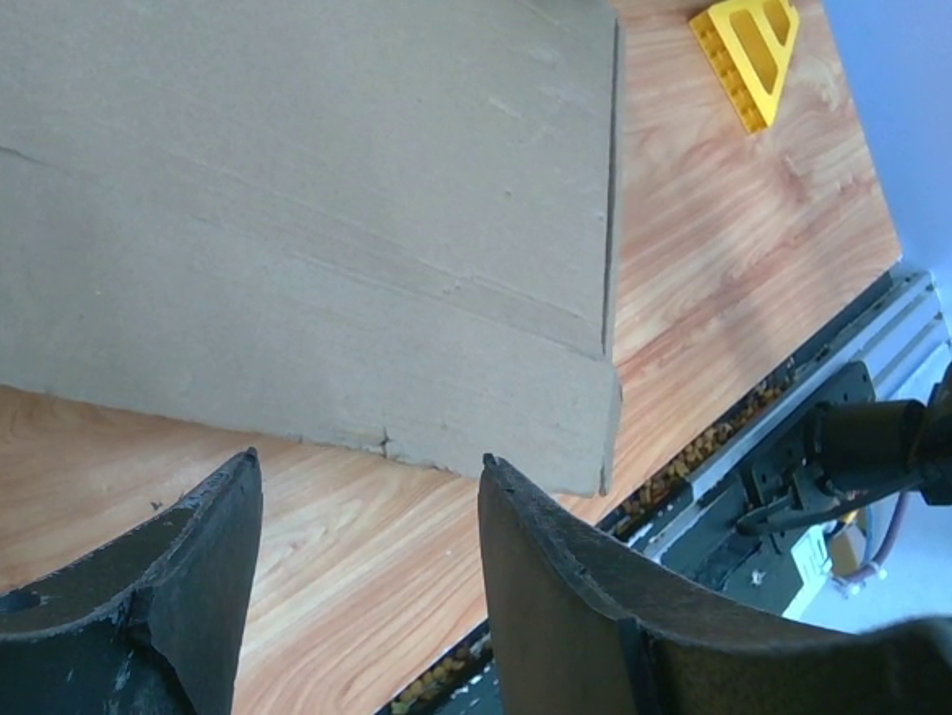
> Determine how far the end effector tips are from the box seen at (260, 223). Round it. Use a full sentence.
Measured from the fingertips, the box seen at (260, 223) is 11 cm away.
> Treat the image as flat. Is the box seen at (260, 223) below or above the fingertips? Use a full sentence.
The box seen at (260, 223) appears above the fingertips in the image.
